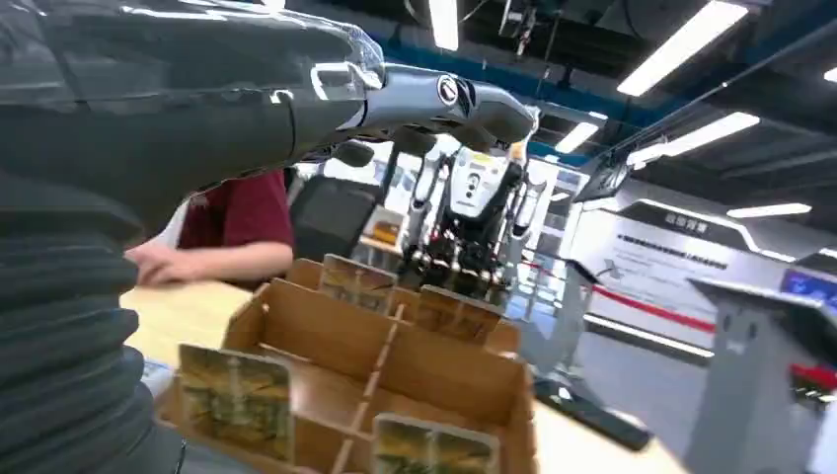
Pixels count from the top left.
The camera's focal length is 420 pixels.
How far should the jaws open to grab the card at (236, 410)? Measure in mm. 52 mm
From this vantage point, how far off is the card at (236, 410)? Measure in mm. 193 mm
